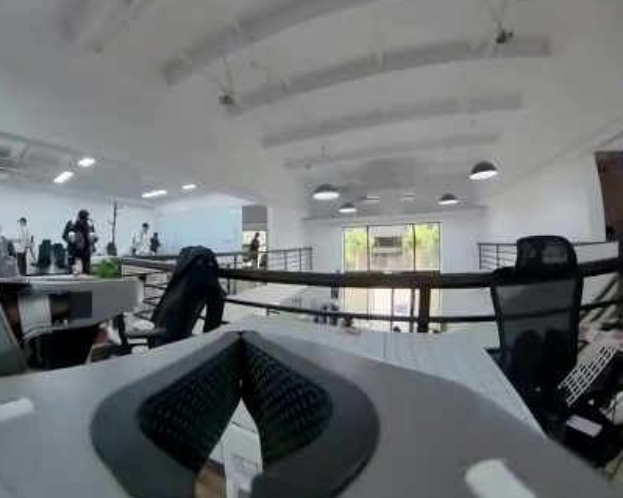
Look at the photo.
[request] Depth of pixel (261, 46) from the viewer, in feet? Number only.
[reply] 7.2
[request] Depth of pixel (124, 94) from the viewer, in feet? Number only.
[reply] 6.2
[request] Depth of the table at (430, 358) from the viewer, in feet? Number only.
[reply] 2.9
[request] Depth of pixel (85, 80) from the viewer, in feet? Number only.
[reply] 4.5
